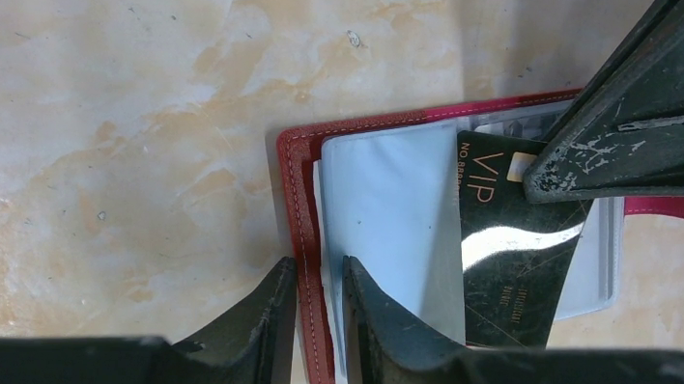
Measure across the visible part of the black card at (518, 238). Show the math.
Actual size ≈ 4.3 cm
Edge pixels: (462, 240), (577, 237)
Size in the image = √((577 − 462)² + (240 − 237)²) = 115 px
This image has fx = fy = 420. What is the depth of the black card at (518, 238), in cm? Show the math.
Depth = focal length × actual size / size in the image = 420 × 4.3 / 115 = 15.7 cm
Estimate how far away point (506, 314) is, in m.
0.168
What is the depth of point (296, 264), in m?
0.149
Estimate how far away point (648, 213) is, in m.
0.205
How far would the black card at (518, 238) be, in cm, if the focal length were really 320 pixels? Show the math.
Depth = focal length × actual size / size in the image = 320 × 4.3 / 115 = 12.0 cm
